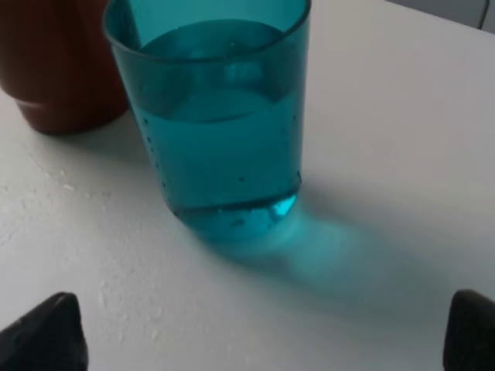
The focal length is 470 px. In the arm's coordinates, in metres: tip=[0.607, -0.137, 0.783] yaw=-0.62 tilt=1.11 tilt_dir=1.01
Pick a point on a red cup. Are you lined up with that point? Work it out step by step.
Red cup: at (54, 69)
Spot straight below the gripper: below the image
Offset right in the image ≈ -0.100 m
Offset up in the image ≈ 0.146 m
Image right, in the arm's axes = (cos(yaw), sin(yaw)) = (cos(-0.62), sin(-0.62)) = (0.814, -0.581)
Image up, in the arm's axes = (-sin(yaw), cos(yaw)) = (0.581, 0.814)
Move = offset right * image right + offset up * image up = -0.100 * (0.814, -0.581) + 0.146 * (0.581, 0.814) = (0.003, 0.177) m
New position = tip + move = (0.607, -0.137) + (0.003, 0.177) = (0.610, 0.040) m
Distance to move = sqrt(0.003^2 + 0.177^2) = 0.177 m
Lined up (within 0.02 m)? 0.177 >= 0.02, so no
